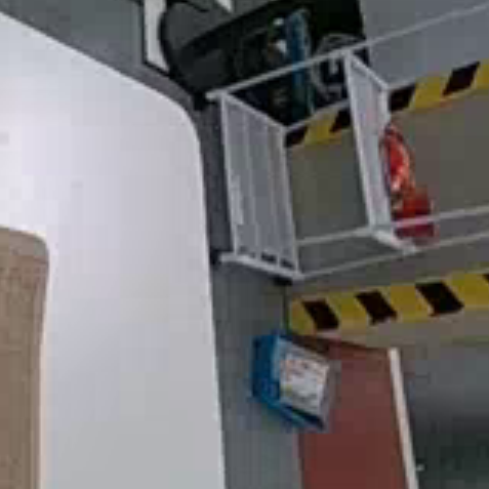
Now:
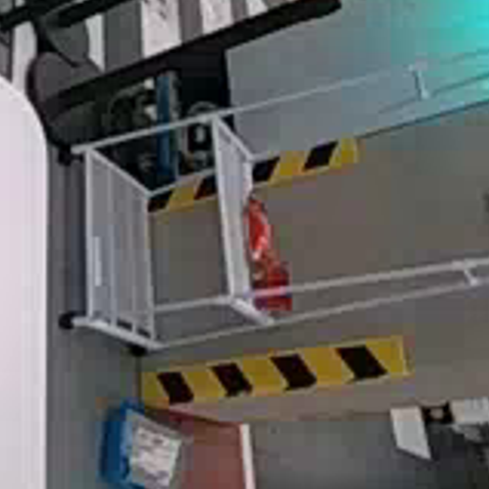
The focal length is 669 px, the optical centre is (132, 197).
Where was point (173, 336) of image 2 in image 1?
[317, 267]
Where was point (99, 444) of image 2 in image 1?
[250, 369]
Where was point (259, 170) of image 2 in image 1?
[397, 98]
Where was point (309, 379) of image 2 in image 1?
[455, 305]
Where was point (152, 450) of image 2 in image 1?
[301, 374]
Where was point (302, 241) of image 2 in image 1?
[446, 168]
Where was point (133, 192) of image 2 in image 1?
[269, 131]
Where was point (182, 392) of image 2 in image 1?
[329, 319]
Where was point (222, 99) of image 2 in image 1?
[355, 30]
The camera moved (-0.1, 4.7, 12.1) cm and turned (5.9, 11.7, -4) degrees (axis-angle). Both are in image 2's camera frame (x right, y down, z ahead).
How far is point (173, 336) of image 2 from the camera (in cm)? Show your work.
In image 1: (317, 267)
Lens distortion: small
With the camera's turn undone = (317, 267) rotated by (-5.9, -11.7, 4) degrees = (170, 342)
Shift in y = 342 - 336 = 6 px, too small to triangulate
Estimated depth ≈ 210.3 cm
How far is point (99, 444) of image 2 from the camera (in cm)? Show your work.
In image 1: (250, 369)
Lens distortion: small
With the camera's turn undone = (250, 369) rotated by (-5.9, -11.7, 4) degrees = (99, 445)
Shift in y = 445 - 444 = 1 px, too small to triangulate
Estimated depth ≈ 186.2 cm
